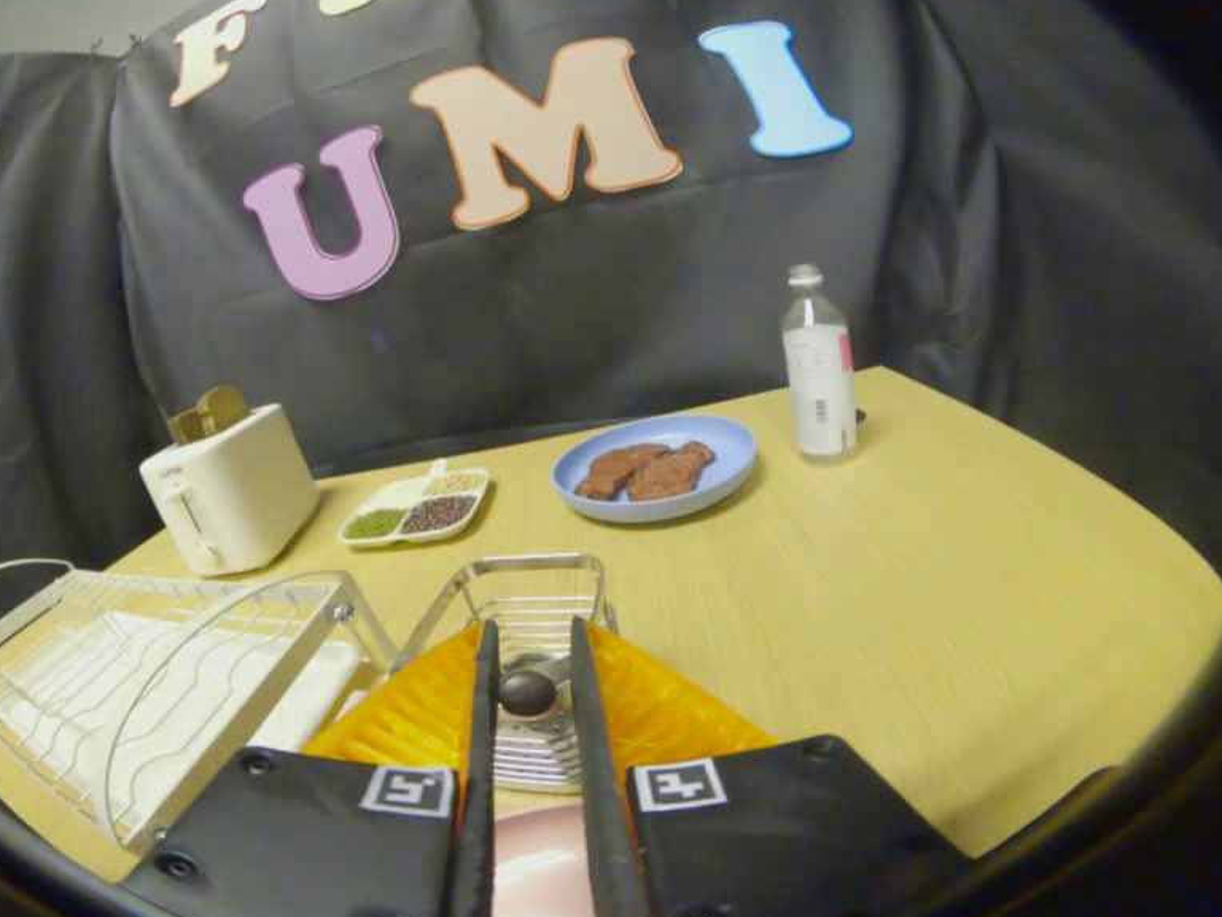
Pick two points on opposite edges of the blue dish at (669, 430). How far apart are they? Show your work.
True span ~ 19.2 cm
Edge pixels: (559, 489), (756, 449)
Span in the image = sqrt((756 - 559)**2 + (489 - 449)**2) = 201 px
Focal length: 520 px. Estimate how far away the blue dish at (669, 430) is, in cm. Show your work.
Distance = focal length * true span / span in the image = 520 * 19.2 / 201 = 49.7 cm
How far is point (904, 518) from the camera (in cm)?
30.9
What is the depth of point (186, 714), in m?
0.25
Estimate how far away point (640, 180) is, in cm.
66.5
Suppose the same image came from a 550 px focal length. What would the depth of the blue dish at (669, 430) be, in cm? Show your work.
Distance = focal length * true span / span in the image = 550 * 19.2 / 201 = 52.5 cm
